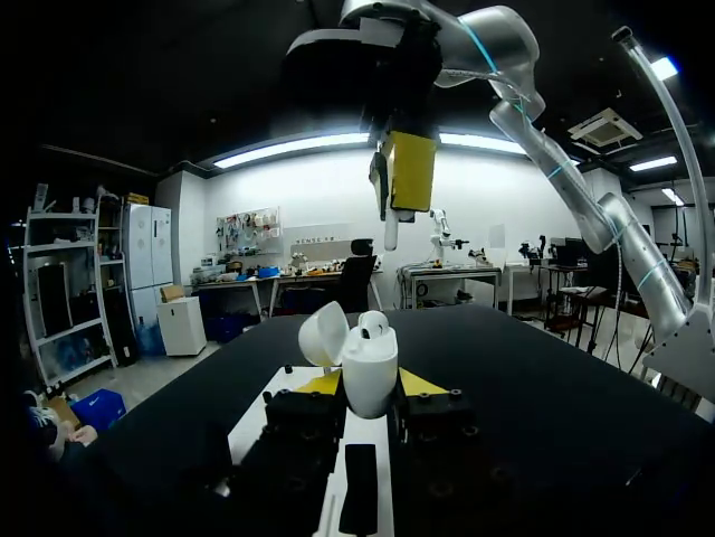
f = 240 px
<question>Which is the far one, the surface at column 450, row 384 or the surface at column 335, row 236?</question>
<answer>I think the surface at column 335, row 236.</answer>
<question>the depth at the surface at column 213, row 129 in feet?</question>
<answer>It's roughly 7.7 feet from the lens.</answer>
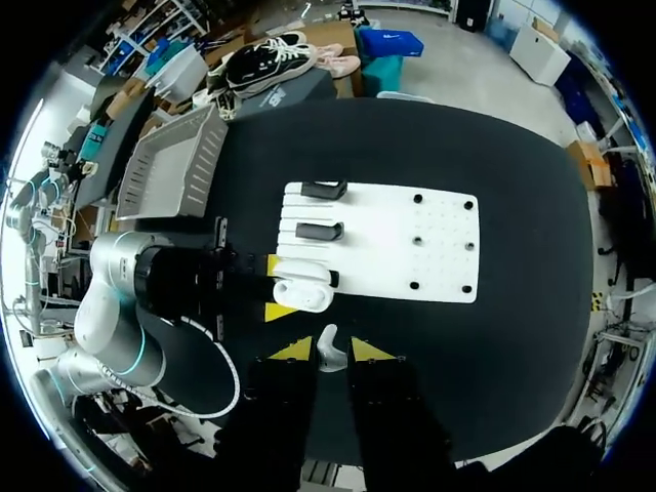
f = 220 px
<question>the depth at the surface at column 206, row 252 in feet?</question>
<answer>It's roughly 0.6 feet from the lens.</answer>
